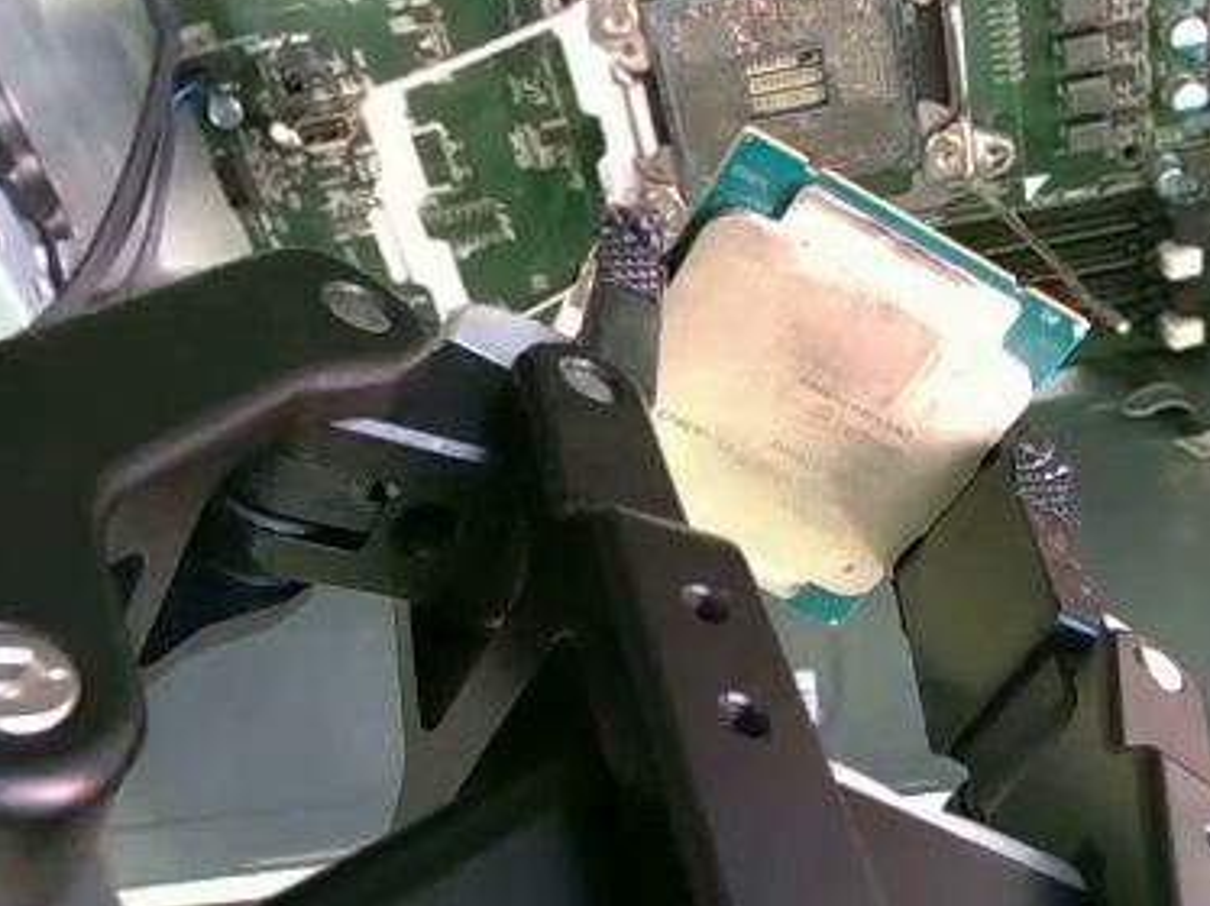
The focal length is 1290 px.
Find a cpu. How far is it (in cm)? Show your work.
Location: (820, 461)
Opposite edges: (663, 300), (970, 480)
Span in pixels = √((970 − 663)² + (480 − 300)²) = 356 px
Real span ≈ 4.0 cm
Distance = focal length × real span / span in pixels = 1290 × 4.0 / 356 = 14.5 cm
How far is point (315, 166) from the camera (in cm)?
31.9
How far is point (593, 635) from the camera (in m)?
0.08
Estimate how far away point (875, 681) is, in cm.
26.7
